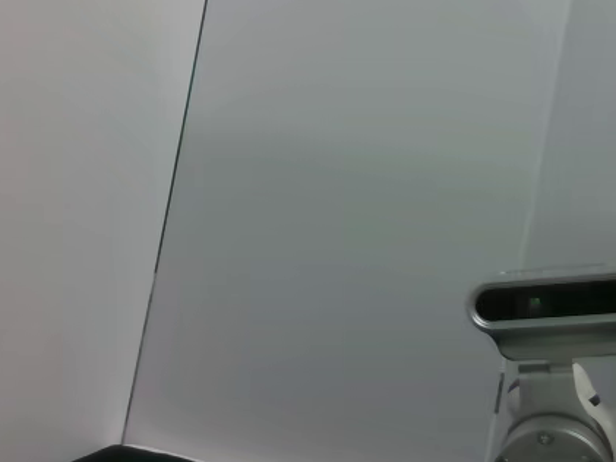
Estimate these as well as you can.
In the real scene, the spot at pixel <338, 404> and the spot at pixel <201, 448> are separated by 156 millimeters, point to point.
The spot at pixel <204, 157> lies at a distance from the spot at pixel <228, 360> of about 218 millimeters.
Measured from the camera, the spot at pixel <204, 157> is 957 millimeters away.
